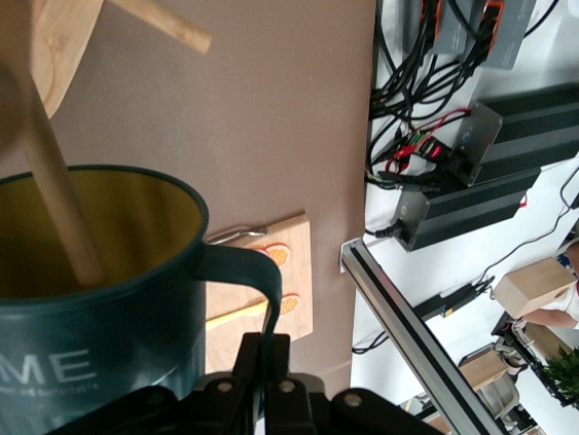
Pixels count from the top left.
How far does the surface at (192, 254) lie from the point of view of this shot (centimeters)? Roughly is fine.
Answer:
Maybe 13 centimeters.
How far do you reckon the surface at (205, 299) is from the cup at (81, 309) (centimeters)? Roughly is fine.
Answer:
Around 5 centimeters, point to point.
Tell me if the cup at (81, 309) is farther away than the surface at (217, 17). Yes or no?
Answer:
No
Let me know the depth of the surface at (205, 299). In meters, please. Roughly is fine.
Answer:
Somewhere near 0.15 meters.
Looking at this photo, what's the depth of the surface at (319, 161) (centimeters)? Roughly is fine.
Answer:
Maybe 51 centimeters.
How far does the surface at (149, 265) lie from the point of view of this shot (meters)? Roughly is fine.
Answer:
That's 0.19 meters.
